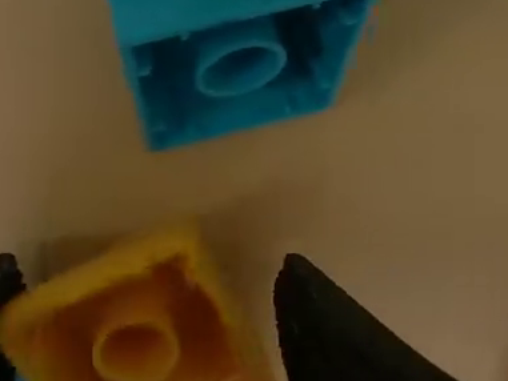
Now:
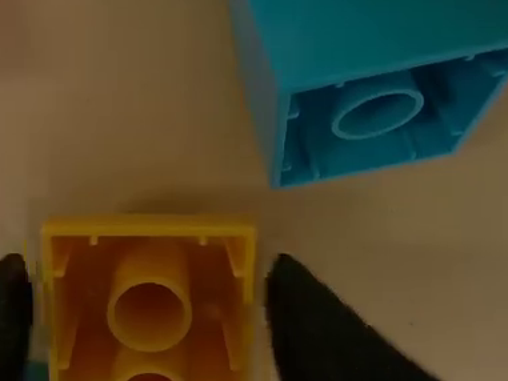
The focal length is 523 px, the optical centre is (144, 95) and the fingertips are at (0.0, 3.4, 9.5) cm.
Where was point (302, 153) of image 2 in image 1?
[178, 115]
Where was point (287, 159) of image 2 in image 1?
[156, 119]
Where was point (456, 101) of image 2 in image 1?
[324, 53]
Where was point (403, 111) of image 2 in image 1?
[269, 65]
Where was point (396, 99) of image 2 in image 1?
[259, 52]
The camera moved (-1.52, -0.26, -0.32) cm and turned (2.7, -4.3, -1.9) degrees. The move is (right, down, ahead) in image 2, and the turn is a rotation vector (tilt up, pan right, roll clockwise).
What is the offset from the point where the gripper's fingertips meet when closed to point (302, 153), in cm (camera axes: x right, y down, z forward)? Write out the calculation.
Same point in image 1: (178, 115)
Lens distortion: small
With the camera's turn undone = (178, 115) rotated by (-2.7, 4.3, 1.9) degrees = (217, 142)
Parallax in x = 217 − 302 = -85 px
Pixels from centre = 217 − 144 = 73 px
Depth = (focal length × move right − pixels from centre × move ahead) / parallax = (523 × (-1.52) − 73 × (-0.32)) / (-85) = (-794.96 − (-23.36)) / (-85) = -771.6 / (-85) = 9.1 cm
Right of the camera = (x − centre x) × depth / focal length = (302 − 144) × 9.1 / 523 = 2.7 cm
Down from the camera = (y − centre y) × depth / focal length = (153 − 95) × 9.1 / 523 = 1.0 cm
From the fingertips = (right, down, depth) − fingertips = (2.7, 1.0, 9.1) − (0.0, 3.4, 9.5) = (2.7, -2.4, -0.4) cm
Between the fingers? no
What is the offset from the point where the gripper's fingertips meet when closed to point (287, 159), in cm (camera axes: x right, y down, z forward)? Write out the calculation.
Same point in image 1: (156, 119)
Lens distortion: small
With the camera's turn undone = (156, 119) rotated by (-2.7, 4.3, 1.9) degrees = (194, 145)
Parallax in x = 194 − 287 = -93 px
Pixels from centre = 194 − 144 = 50 px
Depth = (focal length × move right − pixels from centre × move ahead) / parallax = (523 × (-1.52) − 50 × (-0.32)) / (-93) = (-794.96 − (-16)) / (-93) = -778.96 / (-93) = 8.4 cm
Right of the camera = (x − centre x) × depth / focal length = (287 − 144) × 8.4 / 523 = 2.3 cm
Down from the camera = (y − centre y) × depth / focal length = (159 − 95) × 8.4 / 523 = 1.0 cm
From the fingertips = (right, down, depth) − fingertips = (2.3, 1.0, 8.4) − (0.0, 3.4, 9.5) = (2.3, -2.4, -1.1) cm
Between the fingers? no
